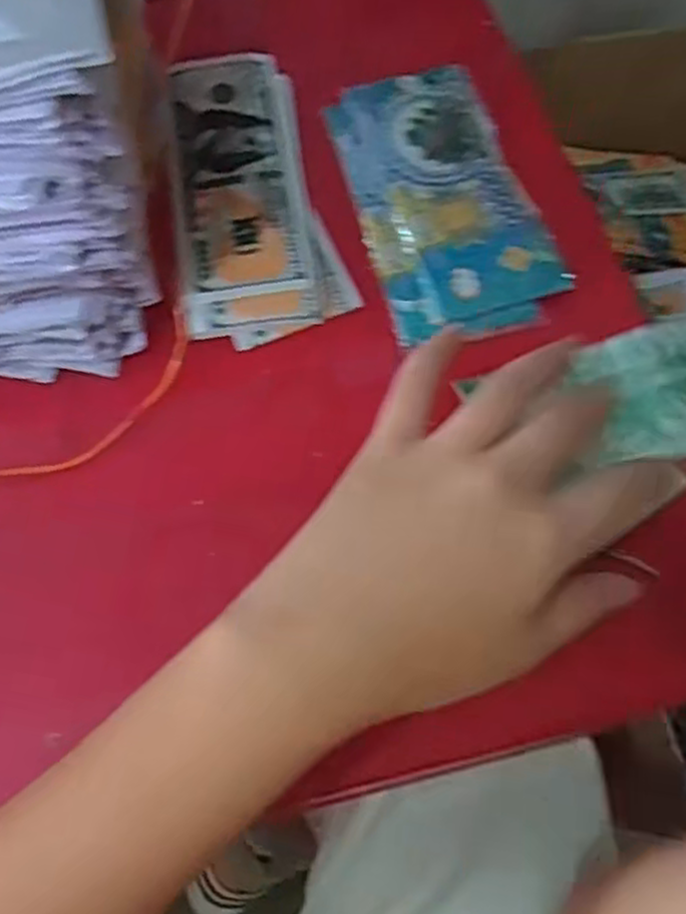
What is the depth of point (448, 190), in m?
0.368
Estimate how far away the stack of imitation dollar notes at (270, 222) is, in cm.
38.2
